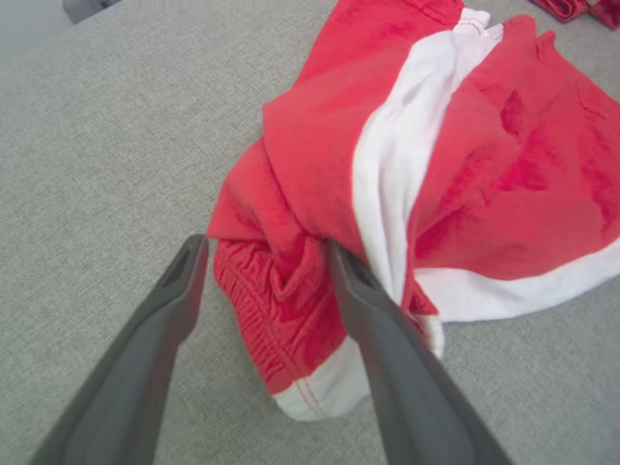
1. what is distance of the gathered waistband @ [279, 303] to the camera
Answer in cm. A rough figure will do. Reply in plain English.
About 11 centimetres.
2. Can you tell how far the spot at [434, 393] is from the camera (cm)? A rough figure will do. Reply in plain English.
It's about 6 centimetres away.
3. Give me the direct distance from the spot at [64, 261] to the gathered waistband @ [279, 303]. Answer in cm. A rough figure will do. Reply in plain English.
That's roughly 13 centimetres.
